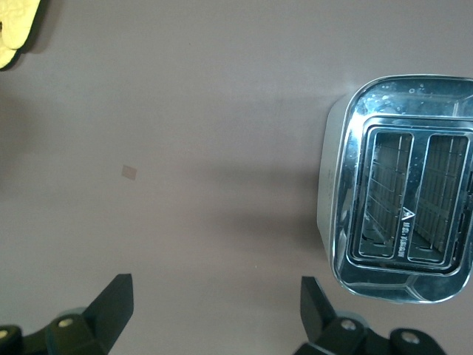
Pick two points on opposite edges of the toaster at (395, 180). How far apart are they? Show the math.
Actual size ≈ 24.8 cm
Edges: (395, 76), (395, 301)
Size in pixels = 301 - 76 = 225 px
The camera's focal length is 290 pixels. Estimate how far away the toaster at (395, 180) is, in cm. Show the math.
Distance from the camera = focal length × actual size / size in pixels = 290 × 24.8 / 225 = 32.0 cm
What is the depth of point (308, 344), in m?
0.088
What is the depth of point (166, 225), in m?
0.555
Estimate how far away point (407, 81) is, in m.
0.286
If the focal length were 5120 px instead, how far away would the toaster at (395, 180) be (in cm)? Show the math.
Distance from the camera = focal length × actual size / size in pixels = 5120 × 24.8 / 225 = 564.3 cm
